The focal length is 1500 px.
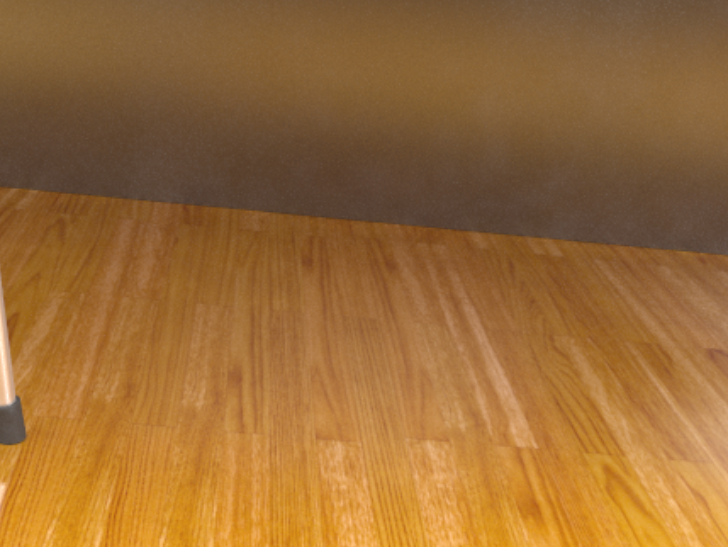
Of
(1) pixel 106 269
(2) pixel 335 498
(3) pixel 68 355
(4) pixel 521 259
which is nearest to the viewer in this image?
(2) pixel 335 498

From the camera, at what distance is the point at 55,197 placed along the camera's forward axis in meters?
1.33

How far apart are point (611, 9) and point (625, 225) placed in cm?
20

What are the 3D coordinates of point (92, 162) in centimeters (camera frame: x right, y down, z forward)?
(-24, -10, 135)

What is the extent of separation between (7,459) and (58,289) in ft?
0.99

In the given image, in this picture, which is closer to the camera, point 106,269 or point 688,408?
point 688,408

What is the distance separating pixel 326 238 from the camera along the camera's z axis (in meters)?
1.30

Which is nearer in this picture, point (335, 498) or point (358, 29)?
point (335, 498)

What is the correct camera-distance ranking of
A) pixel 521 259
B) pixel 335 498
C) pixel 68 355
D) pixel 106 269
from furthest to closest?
pixel 521 259 > pixel 106 269 > pixel 68 355 > pixel 335 498

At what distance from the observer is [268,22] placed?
4.34 feet

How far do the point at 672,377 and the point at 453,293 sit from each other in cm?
21

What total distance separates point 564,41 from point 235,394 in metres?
0.57

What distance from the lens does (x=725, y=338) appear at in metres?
1.14

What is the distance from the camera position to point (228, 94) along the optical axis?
1.34 metres

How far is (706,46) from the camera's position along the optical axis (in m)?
1.35

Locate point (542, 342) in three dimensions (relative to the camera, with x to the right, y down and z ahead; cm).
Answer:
(13, 5, 108)

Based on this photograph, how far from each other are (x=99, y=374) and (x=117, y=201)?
0.45 m

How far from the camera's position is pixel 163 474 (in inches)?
31.2

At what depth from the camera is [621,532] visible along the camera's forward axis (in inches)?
31.0

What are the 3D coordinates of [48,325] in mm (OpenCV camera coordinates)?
(-208, 33, 999)

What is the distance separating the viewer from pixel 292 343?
3.34ft

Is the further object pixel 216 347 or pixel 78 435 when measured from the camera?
pixel 216 347

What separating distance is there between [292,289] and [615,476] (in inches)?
14.1
